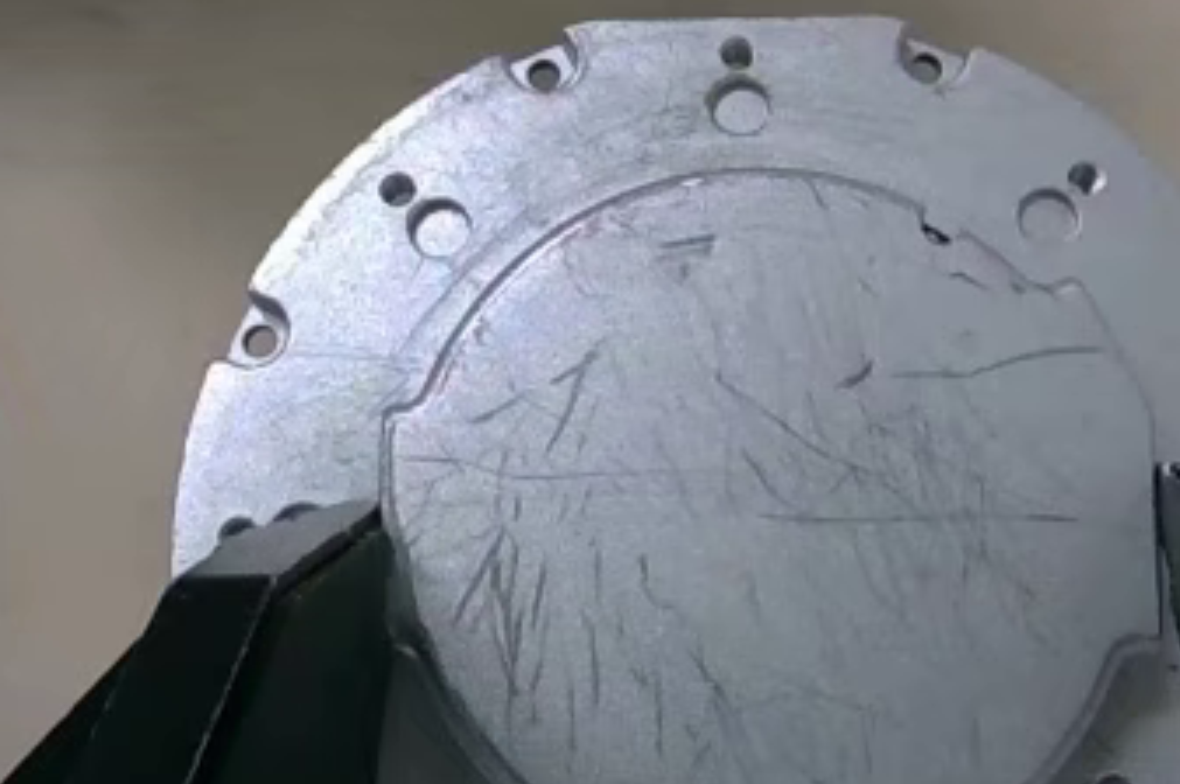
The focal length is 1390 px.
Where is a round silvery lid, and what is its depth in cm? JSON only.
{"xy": [761, 362], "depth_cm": 10.0}
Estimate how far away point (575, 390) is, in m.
0.099
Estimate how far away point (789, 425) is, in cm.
9.8
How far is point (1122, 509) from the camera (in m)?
0.097
